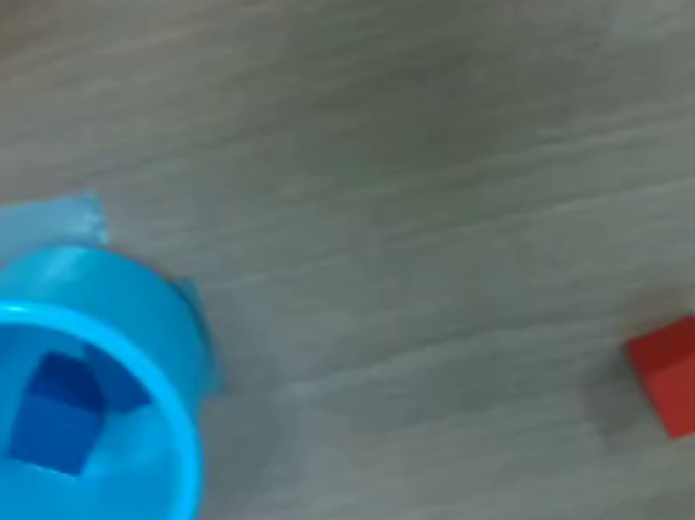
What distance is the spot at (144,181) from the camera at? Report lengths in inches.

About 13.5 in from the camera.

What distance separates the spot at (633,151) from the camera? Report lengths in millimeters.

Estimated at 339 mm.

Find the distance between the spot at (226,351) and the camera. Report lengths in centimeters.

36.2 cm or so.

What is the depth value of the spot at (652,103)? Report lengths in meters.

Approximately 0.334 m.

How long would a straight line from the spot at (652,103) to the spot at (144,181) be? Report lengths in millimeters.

They're about 164 mm apart.

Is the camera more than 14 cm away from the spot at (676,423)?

yes

